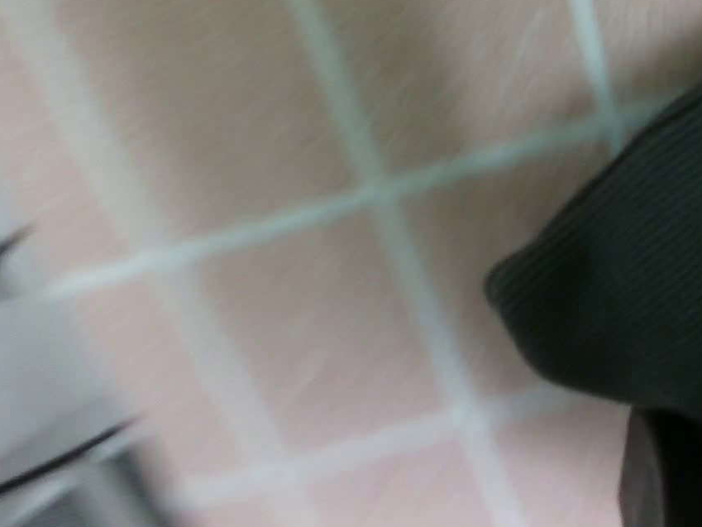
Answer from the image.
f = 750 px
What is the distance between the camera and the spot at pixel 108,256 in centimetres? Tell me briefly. Around 13.1 centimetres.
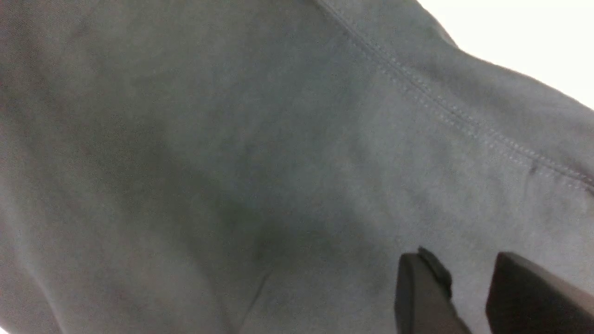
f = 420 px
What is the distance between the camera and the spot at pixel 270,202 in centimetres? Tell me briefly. Around 20.4 centimetres.
